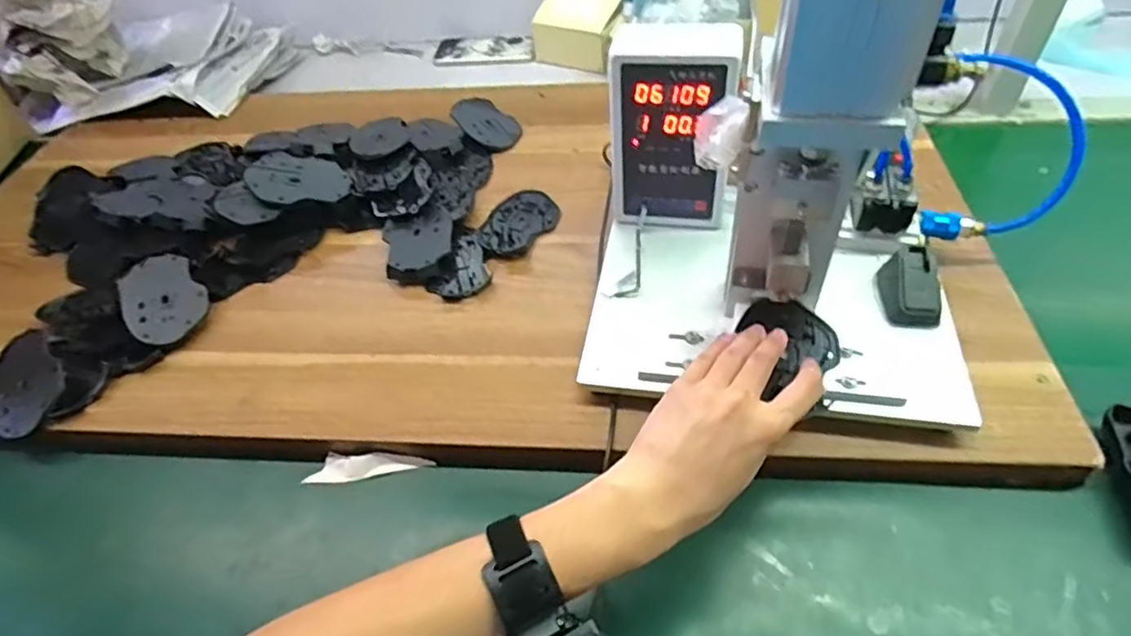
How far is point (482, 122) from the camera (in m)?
0.82
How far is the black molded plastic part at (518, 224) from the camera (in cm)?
69.4
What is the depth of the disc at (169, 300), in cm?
62.6
